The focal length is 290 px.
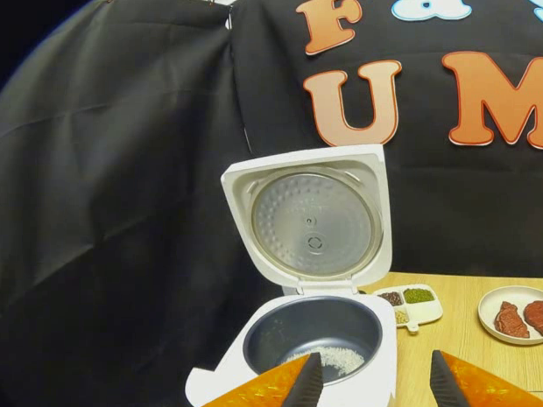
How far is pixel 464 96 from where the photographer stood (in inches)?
20.57

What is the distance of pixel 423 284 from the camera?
23.75 inches

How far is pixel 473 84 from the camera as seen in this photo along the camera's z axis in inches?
19.64

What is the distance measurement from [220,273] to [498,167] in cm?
92.9

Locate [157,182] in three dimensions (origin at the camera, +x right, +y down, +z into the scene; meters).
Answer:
(-0.342, -0.079, 0.781)

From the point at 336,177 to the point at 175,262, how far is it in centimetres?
64.4

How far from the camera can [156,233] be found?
0.766m

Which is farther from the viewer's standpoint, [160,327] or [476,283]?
[160,327]

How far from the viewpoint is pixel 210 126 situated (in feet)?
3.171

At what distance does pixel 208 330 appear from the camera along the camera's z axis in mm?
866

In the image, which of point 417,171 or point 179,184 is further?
point 179,184

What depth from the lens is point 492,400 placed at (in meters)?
0.052

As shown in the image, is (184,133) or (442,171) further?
(184,133)

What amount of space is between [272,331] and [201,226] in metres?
0.574

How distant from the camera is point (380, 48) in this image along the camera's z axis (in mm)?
650

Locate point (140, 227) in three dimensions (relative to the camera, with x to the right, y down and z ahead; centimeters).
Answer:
(-36.9, 5.4, 71.8)

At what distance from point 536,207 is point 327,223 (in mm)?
542
